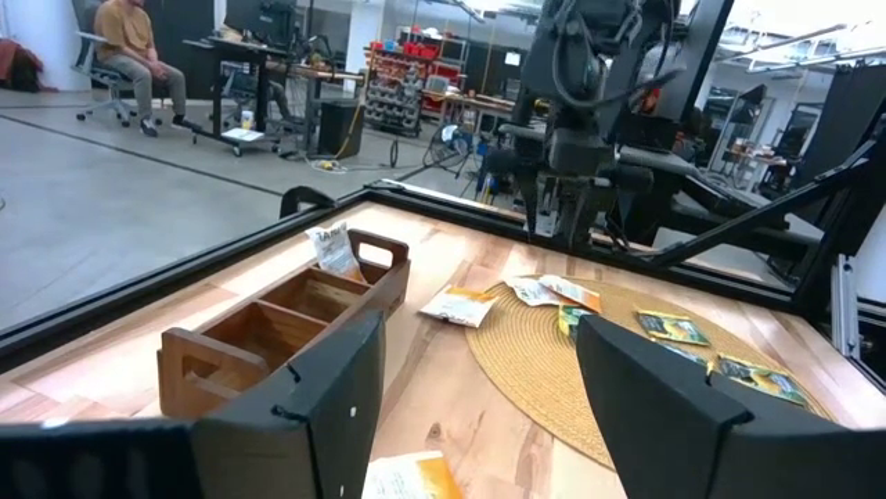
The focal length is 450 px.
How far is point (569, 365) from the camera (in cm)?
46.8
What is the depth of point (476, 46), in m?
4.295
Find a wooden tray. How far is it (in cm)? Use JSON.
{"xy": [216, 359], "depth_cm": 28.8}
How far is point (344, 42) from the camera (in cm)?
451.5
